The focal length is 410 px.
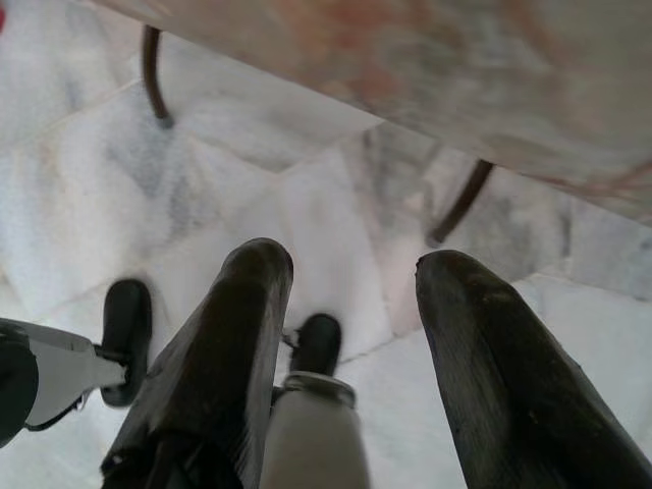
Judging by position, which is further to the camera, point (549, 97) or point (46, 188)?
point (46, 188)

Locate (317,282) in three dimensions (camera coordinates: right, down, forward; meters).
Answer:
(-0.009, 0.068, 0.661)

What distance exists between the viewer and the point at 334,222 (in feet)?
2.179

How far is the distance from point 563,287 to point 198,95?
0.681 m

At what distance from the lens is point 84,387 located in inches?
18.77

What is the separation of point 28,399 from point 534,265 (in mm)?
682

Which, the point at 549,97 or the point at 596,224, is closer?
the point at 549,97

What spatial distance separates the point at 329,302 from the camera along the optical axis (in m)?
0.659

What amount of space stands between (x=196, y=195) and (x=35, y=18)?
429 mm

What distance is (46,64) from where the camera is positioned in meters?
0.710

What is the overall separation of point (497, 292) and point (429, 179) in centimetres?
61.5

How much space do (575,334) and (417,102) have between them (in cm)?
52.8

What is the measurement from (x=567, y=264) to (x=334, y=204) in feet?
1.286

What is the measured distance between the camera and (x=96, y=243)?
0.684 m

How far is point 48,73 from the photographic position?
70.9cm

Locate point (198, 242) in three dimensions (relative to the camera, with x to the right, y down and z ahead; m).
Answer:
(-0.205, 0.004, 0.671)

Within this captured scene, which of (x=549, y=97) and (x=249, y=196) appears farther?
(x=249, y=196)

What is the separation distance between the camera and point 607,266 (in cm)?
65.4

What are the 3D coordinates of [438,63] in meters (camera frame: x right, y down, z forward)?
(0.079, -0.120, 0.275)

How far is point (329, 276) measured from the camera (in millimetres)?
661

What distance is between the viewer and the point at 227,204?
26.45 inches
